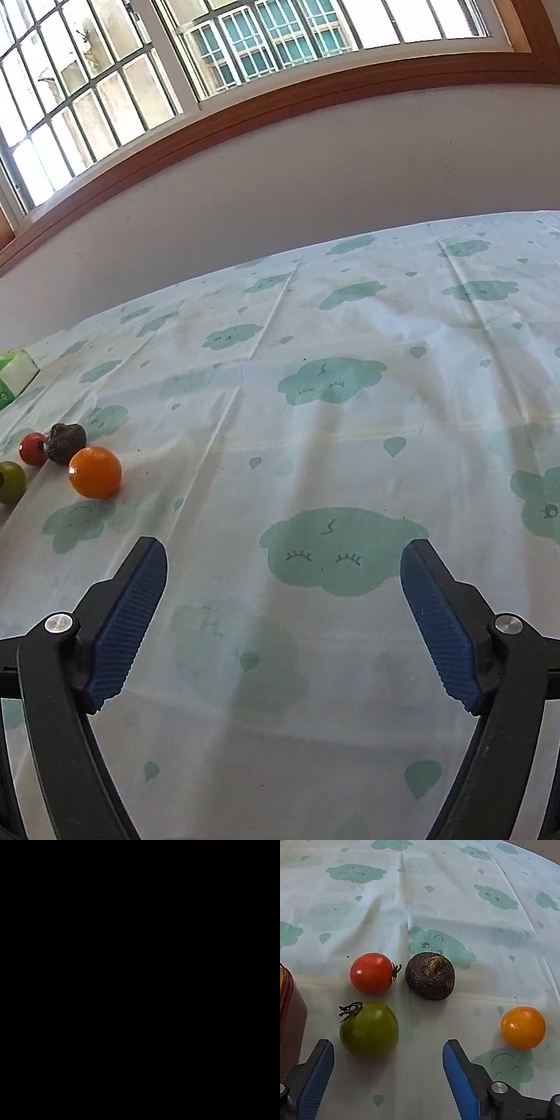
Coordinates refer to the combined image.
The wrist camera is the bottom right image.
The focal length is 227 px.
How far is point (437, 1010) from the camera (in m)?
0.172
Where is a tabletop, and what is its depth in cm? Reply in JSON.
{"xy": [465, 901], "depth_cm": 24.5}
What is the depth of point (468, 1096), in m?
0.075
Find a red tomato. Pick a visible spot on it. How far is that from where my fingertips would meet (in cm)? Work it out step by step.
Where the fingertips would meet: at (388, 1044), depth ≈ 13.1 cm
Red tomato: at (371, 973), depth ≈ 15.5 cm
Ahead = object depth - fingertip depth = 15.5 - 13.1 = 2.4 cm
Right of the fingertips ≈ -1.2 cm
Down from the fingertips ≈ -4.3 cm
Total distance = √(ahead² + right² + down²) = √(2.4² + (-1.2)² + (-4.3)²) = 5.1 cm
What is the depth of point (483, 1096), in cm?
7.0
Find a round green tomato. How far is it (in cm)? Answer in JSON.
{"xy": [369, 1029], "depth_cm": 12.9}
